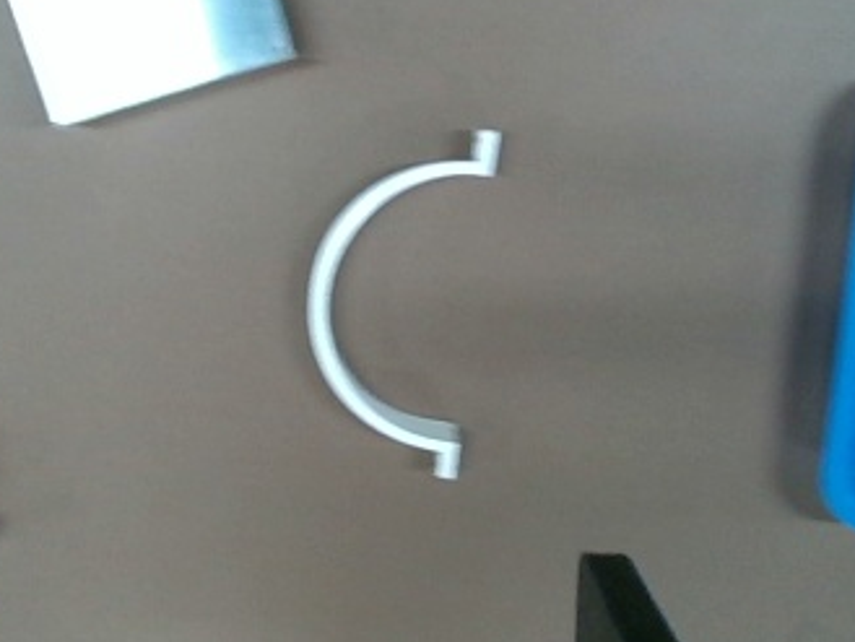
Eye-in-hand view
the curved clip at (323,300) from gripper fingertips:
40.4 cm
